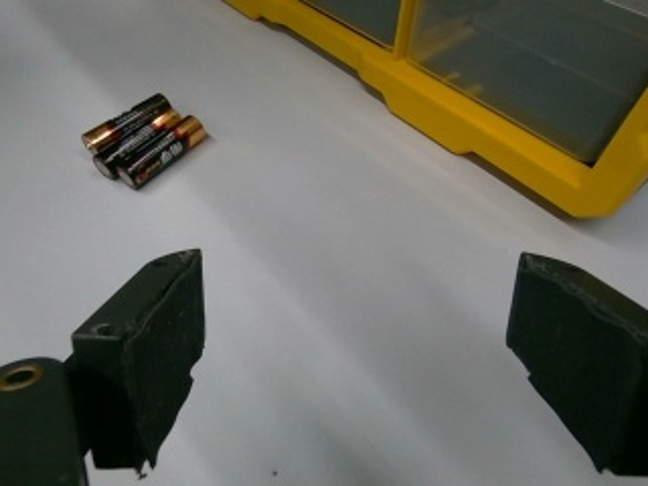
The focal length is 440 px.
Relative to the camera, pixel (x=292, y=252) sits at a depth of 197 mm.
Of pixel (x=533, y=207) and pixel (x=563, y=29), the one in front from the camera's view is pixel (x=563, y=29).
Measured in 3D, the distance from pixel (x=418, y=104) to pixel (x=533, y=207) is 81 mm.
